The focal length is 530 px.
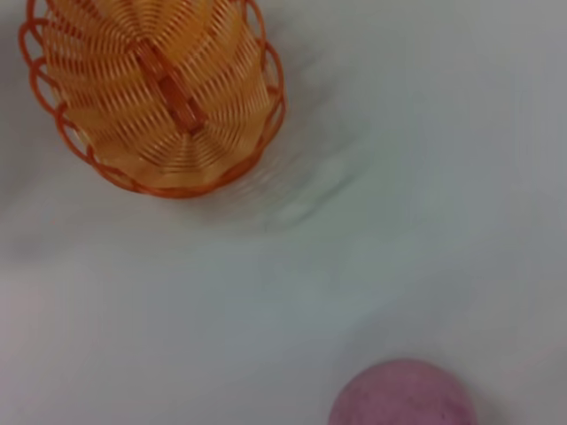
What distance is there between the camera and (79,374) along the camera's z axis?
27.8 centimetres

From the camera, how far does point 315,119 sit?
0.316 metres

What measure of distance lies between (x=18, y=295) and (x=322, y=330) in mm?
166

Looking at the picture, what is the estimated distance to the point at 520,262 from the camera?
0.920ft

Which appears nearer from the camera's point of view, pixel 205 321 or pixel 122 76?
pixel 205 321

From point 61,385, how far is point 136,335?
0.145 ft

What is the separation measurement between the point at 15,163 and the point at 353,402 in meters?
0.236

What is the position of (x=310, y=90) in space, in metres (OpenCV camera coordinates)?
(0.013, -0.074, 0.323)

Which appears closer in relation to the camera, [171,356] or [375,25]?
[171,356]

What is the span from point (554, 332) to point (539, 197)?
72mm

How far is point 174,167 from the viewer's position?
11.82 inches

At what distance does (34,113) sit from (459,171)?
256 millimetres

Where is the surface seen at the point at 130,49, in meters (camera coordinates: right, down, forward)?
(-0.097, -0.101, 0.330)

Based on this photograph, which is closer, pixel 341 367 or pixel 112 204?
pixel 341 367

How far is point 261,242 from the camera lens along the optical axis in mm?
294

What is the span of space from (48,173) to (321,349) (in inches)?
7.41

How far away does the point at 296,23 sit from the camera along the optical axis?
0.340 meters

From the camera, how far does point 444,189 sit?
29.6 centimetres

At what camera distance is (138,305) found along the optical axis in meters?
0.287

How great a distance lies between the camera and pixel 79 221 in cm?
30.6

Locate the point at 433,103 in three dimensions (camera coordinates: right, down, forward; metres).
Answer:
(0.084, -0.065, 0.314)
